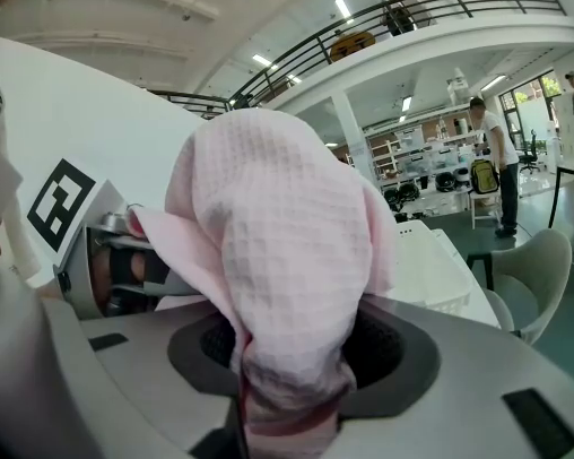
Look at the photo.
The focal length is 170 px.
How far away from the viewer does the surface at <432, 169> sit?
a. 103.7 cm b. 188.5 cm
b.
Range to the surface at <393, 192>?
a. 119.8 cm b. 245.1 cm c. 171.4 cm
b.
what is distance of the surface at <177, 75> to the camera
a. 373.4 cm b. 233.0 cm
a.
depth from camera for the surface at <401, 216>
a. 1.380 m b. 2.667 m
b.
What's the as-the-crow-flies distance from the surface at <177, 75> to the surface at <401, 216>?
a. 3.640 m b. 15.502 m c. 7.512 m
c.
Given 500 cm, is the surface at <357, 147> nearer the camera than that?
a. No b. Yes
b.
